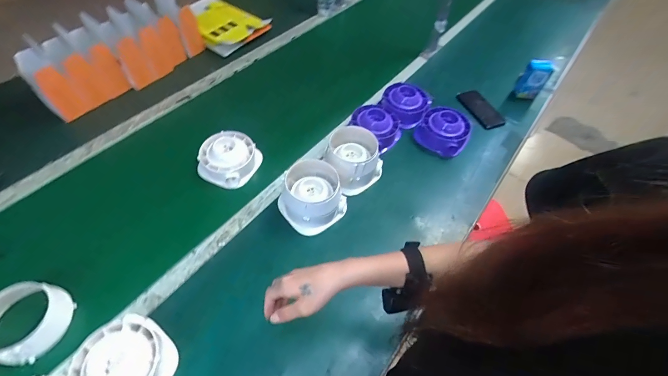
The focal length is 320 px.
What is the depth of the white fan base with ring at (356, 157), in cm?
77.2
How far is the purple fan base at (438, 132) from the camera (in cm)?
86.9
